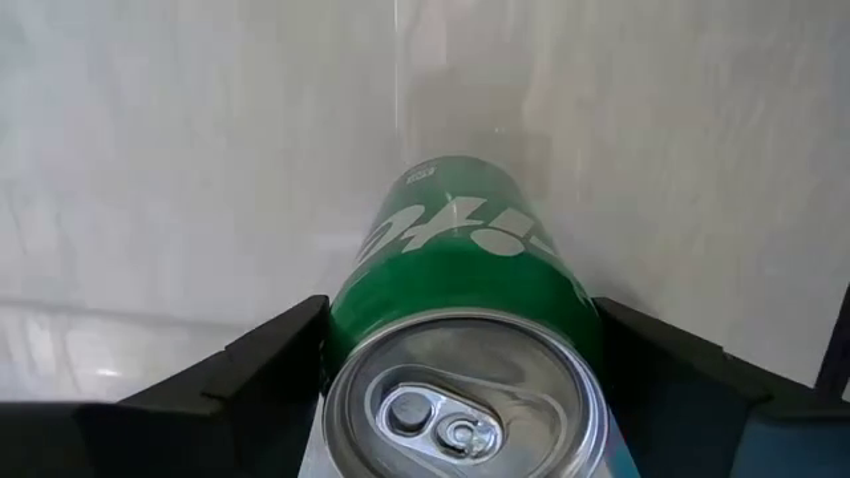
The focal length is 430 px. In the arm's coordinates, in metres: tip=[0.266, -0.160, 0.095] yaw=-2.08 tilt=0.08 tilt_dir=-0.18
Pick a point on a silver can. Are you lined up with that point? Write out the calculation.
Silver can: pixel (465, 396)
Going straight down, the gripper lands at: (467, 317)
Offset right in the image ≈ -0.002 m
Offset up in the image ≈ -0.001 m
Image right, in the arm's axes = (cos(yaw), sin(yaw)) = (cos(-2.08), sin(-2.08)) = (-0.487, -0.873)
Image up, in the arm's axes = (-sin(yaw), cos(yaw)) = (0.873, -0.487)
Move = offset right × image right + offset up × image up = -0.002 × (-0.487, -0.873) + (-0.001) × (0.873, -0.487) = (0.000, 0.002) m
Target = tip + move = (0.266, -0.160) + (0.000, 0.002) = (0.266, -0.158) m
Length of the move = √(0.000² + 0.002²) = 0.002 m
Lined up (within 0.02 m)? 0.002 < 0.02, so yes
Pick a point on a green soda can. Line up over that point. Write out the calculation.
Green soda can: pixel (465, 340)
Going straight down, the gripper lands at: (467, 317)
Offset right in the image ≈ -0.002 m
Offset up in the image ≈ 0.010 m, after correcting for the viewing angle (in raw pixels, the point is below the landing spot)
Image right, in the arm's axes = (cos(yaw), sin(yaw)) = (cos(-2.08), sin(-2.08)) = (-0.487, -0.873)
Image up, in the arm's axes = (-sin(yaw), cos(yaw)) = (0.873, -0.487)
Move = offset right × image right + offset up × image up = -0.002 × (-0.487, -0.873) + 0.010 × (0.873, -0.487) = (0.010, -0.003) m
Target = tip + move = (0.266, -0.160) + (0.010, -0.003) = (0.276, -0.163) m
Length of the move = √(0.010² + (-0.003)²) = 0.010 m
Lined up before the move (within 0.02 m)? 0.010 < 0.02, so yes
